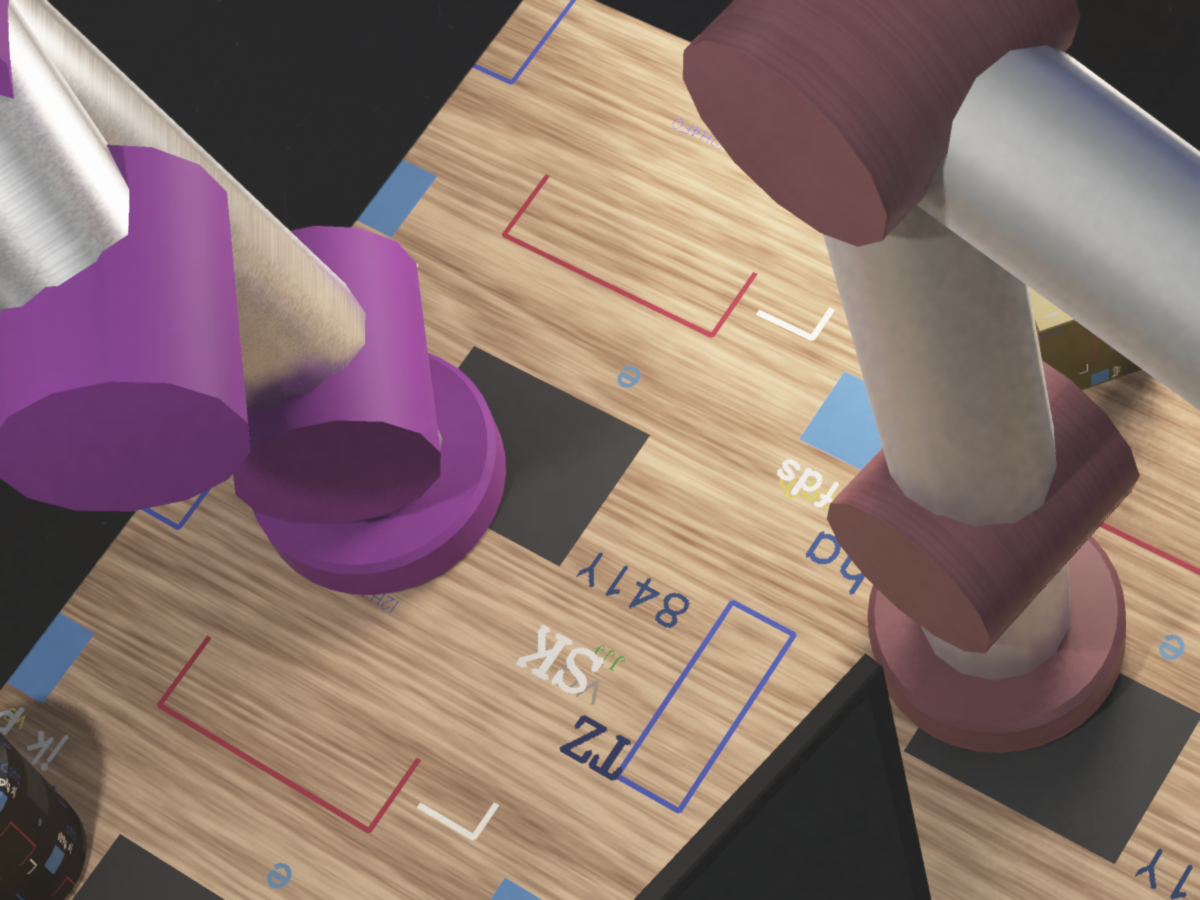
Prompt: What's the camera depth reading for the point at column 939, row 672 (meters)? Return JSON.
Response: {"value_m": 1.42}

Prompt: the depth at the point at column 372, row 459 (meters)? Return JSON.
Response: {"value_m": 1.43}

Prompt: How far does the point at column 131, row 412 lie from the point of view of this shot (meters)? Return JSON.
Response: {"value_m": 1.14}

Prompt: How far from the camera would you say the point at column 275, row 549 is (meters)? Return JSON.
Response: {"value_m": 1.56}

Prompt: Can you measure the point at column 372, row 459 to the point at column 275, row 549 (meters)? Return JSON.
Response: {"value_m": 0.15}

